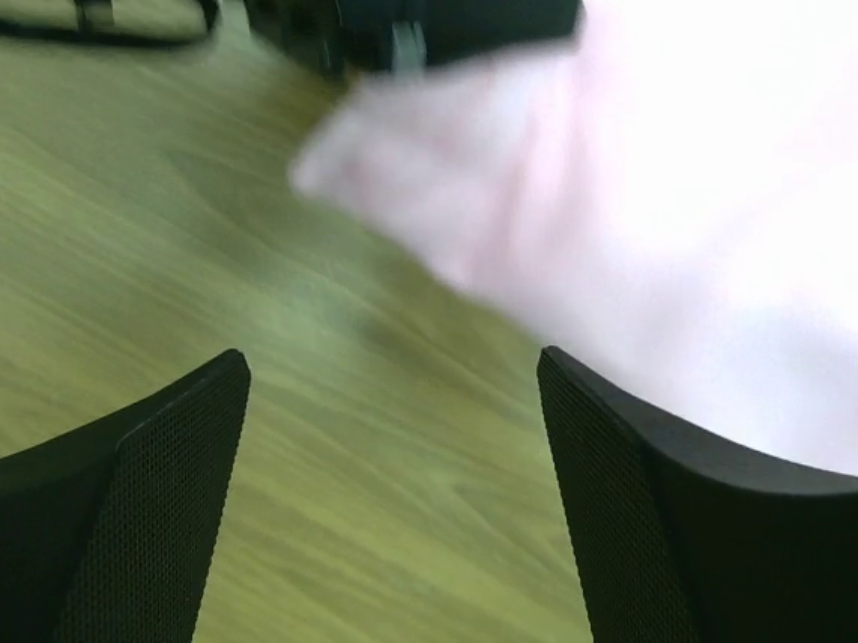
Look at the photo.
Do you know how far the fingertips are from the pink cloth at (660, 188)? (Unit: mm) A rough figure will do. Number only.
125
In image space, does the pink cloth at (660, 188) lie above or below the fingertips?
above
